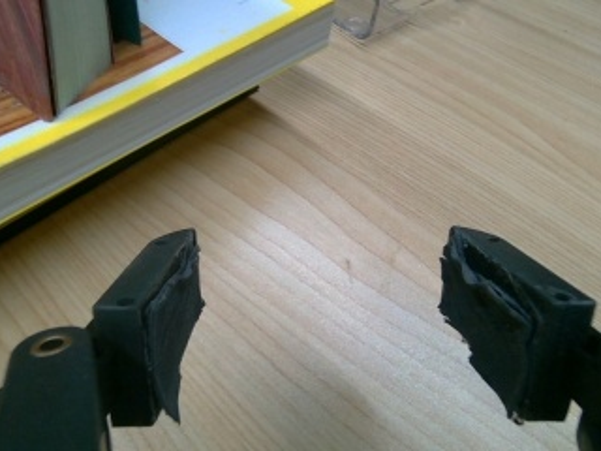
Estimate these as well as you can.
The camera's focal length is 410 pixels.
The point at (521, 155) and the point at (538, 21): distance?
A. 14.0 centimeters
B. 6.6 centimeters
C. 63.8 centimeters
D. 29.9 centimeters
A. 14.0 centimeters
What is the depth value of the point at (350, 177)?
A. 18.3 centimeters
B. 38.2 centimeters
A. 18.3 centimeters
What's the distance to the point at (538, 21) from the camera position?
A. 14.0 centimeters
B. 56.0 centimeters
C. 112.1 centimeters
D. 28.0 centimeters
D. 28.0 centimeters
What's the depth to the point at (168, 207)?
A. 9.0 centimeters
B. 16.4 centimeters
B. 16.4 centimeters
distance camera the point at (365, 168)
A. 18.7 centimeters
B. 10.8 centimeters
A. 18.7 centimeters
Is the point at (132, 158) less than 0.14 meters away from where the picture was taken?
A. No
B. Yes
A. No
